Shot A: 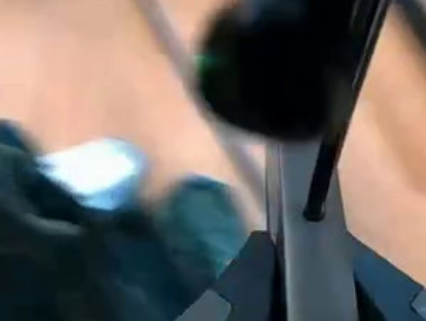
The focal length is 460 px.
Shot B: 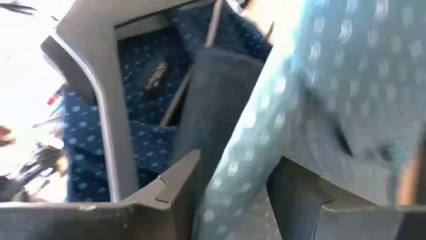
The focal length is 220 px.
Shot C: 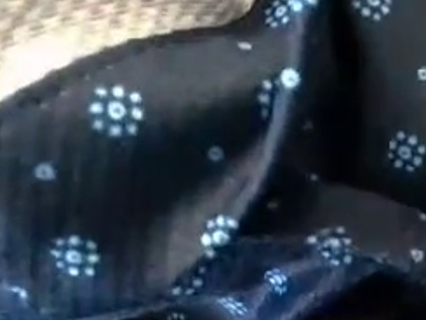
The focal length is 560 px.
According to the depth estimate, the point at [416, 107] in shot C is 10 centimeters from the camera.
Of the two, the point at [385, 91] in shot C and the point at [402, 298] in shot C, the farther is the point at [385, 91] in shot C.
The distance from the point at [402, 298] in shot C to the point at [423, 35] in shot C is 5 centimeters.
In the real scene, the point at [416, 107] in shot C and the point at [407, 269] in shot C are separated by 4 centimeters, point to point.
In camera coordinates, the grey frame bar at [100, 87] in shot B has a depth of 17 centimeters.
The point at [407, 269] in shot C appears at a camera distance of 7 centimeters.
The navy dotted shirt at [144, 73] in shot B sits 25 centimeters from the camera.
